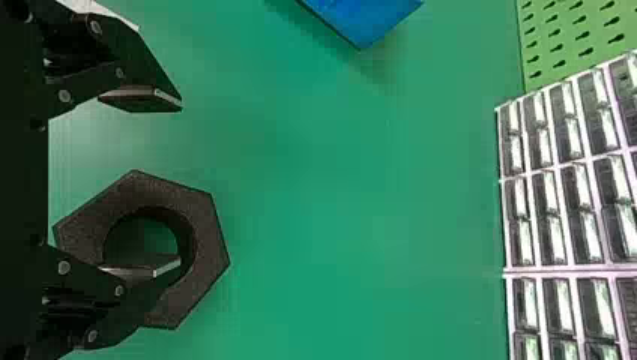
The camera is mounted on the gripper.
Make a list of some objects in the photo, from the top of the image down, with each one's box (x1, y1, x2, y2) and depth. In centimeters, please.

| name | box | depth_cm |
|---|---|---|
| green perforated panel | [517, 0, 637, 92] | 76.1 |
| black hexagonal nut | [54, 171, 230, 328] | 20.1 |

